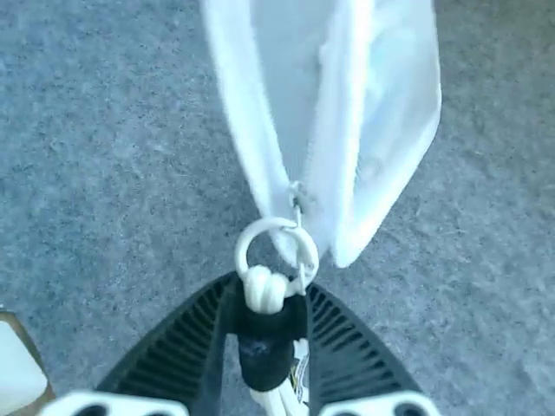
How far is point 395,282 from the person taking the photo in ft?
0.73

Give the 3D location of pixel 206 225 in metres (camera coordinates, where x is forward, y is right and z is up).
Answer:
(0.236, -0.049, -0.010)

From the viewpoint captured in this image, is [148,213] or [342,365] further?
[148,213]

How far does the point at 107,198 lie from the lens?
0.24 meters

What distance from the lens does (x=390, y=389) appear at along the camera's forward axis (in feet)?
0.26

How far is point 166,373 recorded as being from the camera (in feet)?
0.27

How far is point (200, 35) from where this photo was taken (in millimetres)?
308

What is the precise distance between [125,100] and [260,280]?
0.22 meters

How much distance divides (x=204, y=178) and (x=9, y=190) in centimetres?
12.2

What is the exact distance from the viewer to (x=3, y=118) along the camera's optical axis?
27.1cm

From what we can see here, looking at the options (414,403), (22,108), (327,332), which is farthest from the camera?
(22,108)

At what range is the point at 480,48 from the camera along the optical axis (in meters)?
0.30

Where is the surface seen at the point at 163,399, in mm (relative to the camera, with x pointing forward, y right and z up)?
(78, -24, -38)

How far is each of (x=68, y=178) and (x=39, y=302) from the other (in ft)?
0.26

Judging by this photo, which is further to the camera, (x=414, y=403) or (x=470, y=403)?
(x=470, y=403)

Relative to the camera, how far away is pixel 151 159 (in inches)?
10.09

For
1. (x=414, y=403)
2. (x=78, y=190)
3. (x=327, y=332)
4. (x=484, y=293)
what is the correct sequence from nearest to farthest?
(x=414, y=403) → (x=327, y=332) → (x=484, y=293) → (x=78, y=190)

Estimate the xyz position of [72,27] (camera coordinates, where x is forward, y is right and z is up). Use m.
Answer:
(0.311, -0.171, 0.144)

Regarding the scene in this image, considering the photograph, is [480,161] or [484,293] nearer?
[484,293]

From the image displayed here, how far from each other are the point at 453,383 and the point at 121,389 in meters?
0.18

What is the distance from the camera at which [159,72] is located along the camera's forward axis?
0.29m

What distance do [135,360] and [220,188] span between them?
17.1 cm

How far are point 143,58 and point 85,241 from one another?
0.15 metres
